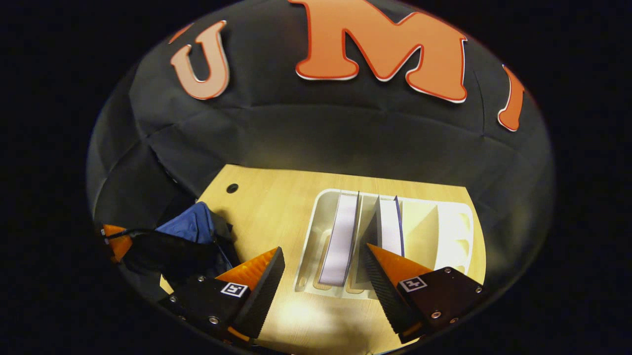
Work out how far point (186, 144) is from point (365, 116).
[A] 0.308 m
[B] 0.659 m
B
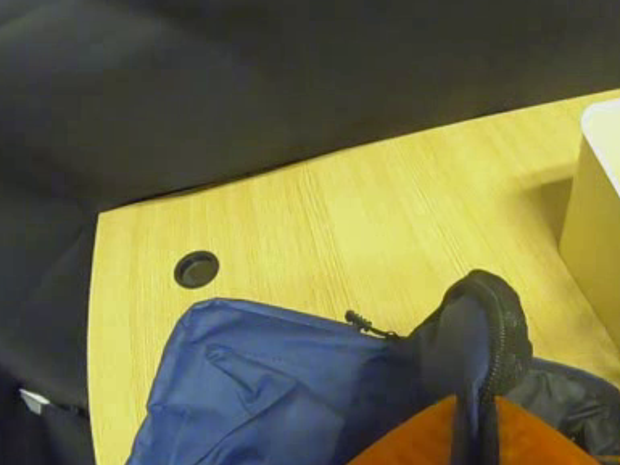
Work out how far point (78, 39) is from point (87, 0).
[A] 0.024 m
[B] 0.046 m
B
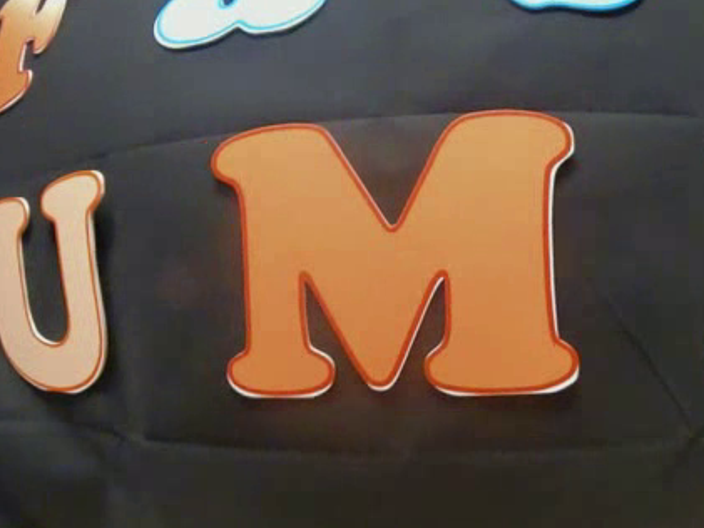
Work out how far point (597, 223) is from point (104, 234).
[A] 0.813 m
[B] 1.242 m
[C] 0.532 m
C
